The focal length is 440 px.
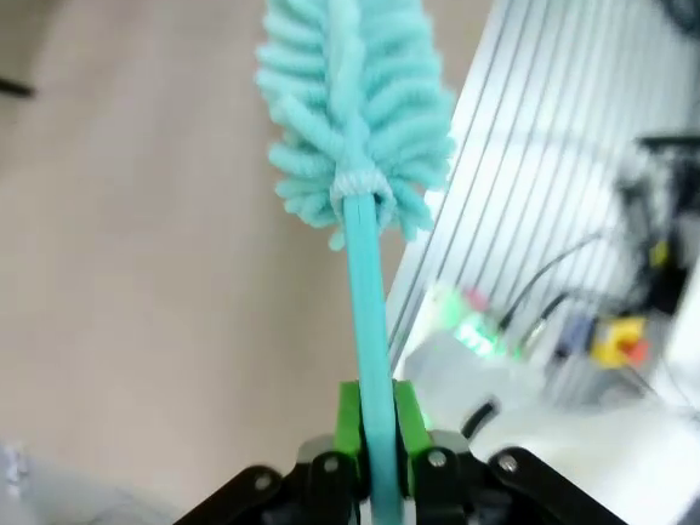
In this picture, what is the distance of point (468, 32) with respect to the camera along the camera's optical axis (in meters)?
0.391

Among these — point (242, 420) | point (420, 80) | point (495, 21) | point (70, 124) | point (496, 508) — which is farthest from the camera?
point (495, 21)

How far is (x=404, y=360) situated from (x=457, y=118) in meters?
0.337

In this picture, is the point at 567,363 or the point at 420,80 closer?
the point at 420,80

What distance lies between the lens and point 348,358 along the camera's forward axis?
435mm

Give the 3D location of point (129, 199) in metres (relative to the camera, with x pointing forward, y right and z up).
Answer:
(0.364, -0.200, 0.059)

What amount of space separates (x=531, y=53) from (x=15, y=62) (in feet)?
2.125

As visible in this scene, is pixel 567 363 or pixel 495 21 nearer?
pixel 495 21

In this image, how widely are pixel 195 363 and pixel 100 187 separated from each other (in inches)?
7.57

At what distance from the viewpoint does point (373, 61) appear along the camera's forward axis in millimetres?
135

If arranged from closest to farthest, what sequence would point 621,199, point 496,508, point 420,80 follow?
point 496,508 < point 420,80 < point 621,199

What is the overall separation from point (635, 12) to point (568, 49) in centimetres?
20.7

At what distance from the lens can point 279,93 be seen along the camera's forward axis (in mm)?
134

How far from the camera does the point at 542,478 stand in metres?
0.089

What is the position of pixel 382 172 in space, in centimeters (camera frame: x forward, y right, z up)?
(13.6, 1.0, 2.8)

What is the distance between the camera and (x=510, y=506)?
3.55 inches

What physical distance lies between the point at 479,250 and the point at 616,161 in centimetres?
29.0

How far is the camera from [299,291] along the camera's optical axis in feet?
1.347

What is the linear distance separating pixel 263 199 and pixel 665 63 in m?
0.755

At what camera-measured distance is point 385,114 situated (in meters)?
0.132

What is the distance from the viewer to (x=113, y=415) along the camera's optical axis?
0.400 meters

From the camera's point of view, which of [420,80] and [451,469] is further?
[420,80]

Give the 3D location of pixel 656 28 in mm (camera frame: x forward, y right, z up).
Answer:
(584, 561, 438)
